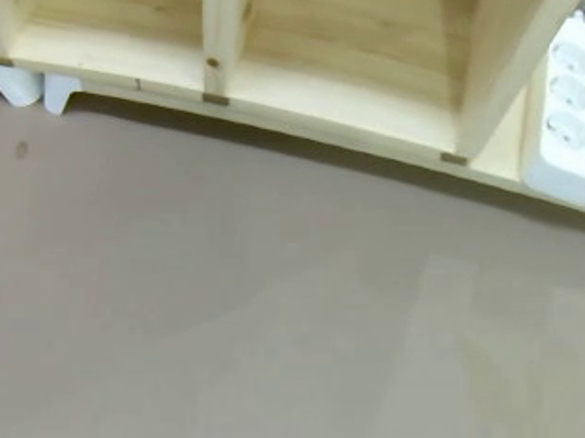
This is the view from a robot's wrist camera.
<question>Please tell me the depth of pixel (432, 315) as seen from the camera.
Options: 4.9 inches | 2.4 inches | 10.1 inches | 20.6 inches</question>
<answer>20.6 inches</answer>
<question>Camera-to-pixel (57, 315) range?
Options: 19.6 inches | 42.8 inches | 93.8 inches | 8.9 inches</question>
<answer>19.6 inches</answer>
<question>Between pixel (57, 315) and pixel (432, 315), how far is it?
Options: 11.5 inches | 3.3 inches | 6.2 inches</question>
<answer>11.5 inches</answer>
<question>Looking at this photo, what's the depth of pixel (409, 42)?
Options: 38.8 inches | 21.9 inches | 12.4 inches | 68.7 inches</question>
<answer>21.9 inches</answer>
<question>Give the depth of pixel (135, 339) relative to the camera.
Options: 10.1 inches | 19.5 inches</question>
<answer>19.5 inches</answer>
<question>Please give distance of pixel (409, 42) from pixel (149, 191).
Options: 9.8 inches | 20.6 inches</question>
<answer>9.8 inches</answer>
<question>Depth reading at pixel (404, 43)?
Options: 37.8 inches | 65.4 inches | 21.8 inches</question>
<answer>21.8 inches</answer>
